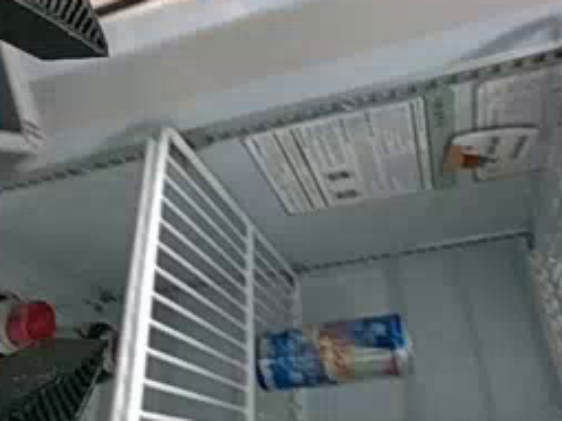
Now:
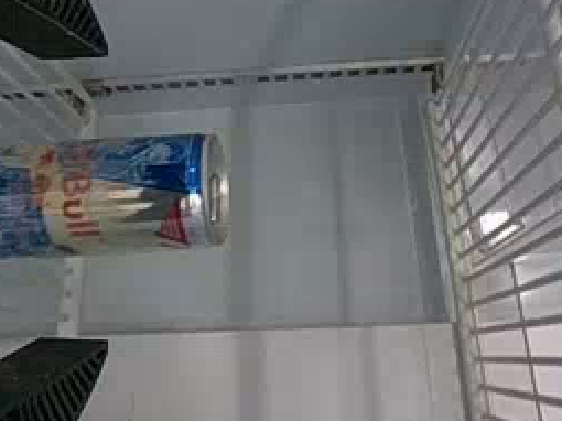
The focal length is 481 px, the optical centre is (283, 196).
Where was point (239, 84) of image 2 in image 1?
[391, 257]
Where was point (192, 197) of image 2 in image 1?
[400, 351]
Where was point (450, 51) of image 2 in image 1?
[536, 228]
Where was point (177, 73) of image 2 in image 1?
[351, 255]
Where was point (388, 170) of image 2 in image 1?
[506, 306]
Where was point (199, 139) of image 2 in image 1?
[397, 319]
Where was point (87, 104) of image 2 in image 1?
[294, 279]
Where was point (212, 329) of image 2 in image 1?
out of view
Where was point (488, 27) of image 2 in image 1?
[553, 224]
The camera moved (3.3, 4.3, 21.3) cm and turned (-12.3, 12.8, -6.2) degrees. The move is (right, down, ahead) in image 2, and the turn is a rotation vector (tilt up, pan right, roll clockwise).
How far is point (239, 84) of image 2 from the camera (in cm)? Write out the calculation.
In image 1: (391, 257)
Lens distortion: small
With the camera's turn undone = (391, 257) rotated by (12.3, -12.8, 6.2) degrees = (280, 158)
Disparity in y = 158 - 84 = 74 px
Pixels from centre = 158 - 196 = -38 px
Depth = (focal length · move down - pixels from centre · move ahead) / disparity = (481 · 4.3 - (-38) · 21.3) / 74 = (2068.3 - (-809.4)) / 74 = 2877.7 / 74 = 38.9 cm
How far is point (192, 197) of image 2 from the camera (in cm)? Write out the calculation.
In image 1: (400, 351)
Lens distortion: small
With the camera's turn undone = (400, 351) rotated by (12.3, -12.8, 6.2) degrees = (277, 245)
Disparity in x = 277 - 192 = 85 px
Pixels from centre = 277 - 283 = -6 px
Depth = (focal length · move right - pixels from centre · move ahead) / disparity = (481 · 3.3 - (-6) · 21.3) / 85 = (1587.3 - (-127.8)) / 85 = 1715.1 / 85 = 20.2 cm
